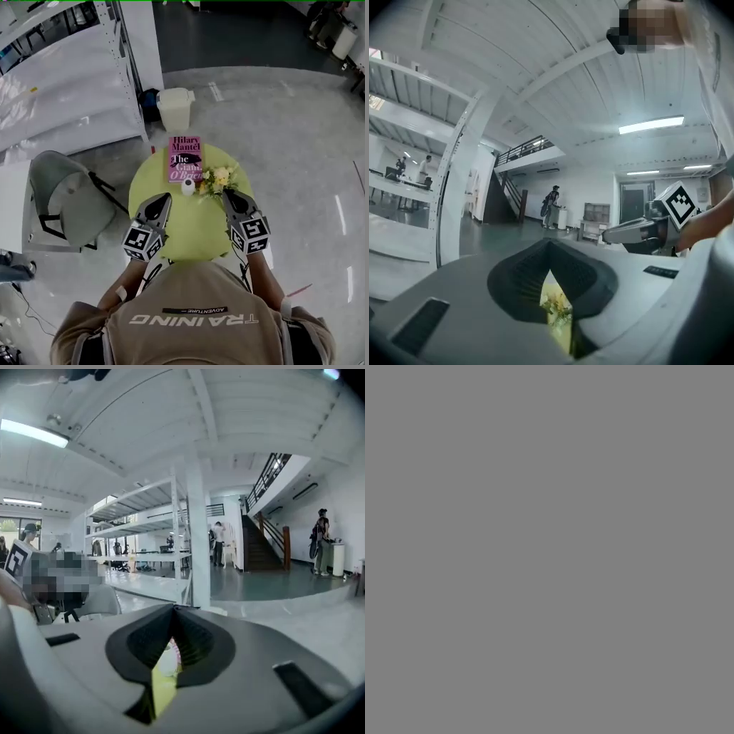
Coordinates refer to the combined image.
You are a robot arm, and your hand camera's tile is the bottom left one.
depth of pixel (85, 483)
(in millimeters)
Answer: Depth: 1849 millimeters.
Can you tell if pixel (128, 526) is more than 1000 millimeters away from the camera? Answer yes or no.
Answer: Yes
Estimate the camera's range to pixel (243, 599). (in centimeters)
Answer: It's about 153.9 centimeters away.
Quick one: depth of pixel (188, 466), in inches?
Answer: Looks like 55.2 inches.
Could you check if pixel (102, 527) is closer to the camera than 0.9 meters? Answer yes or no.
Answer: No
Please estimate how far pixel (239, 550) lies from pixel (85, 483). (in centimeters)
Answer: Close to 477.5 centimeters.
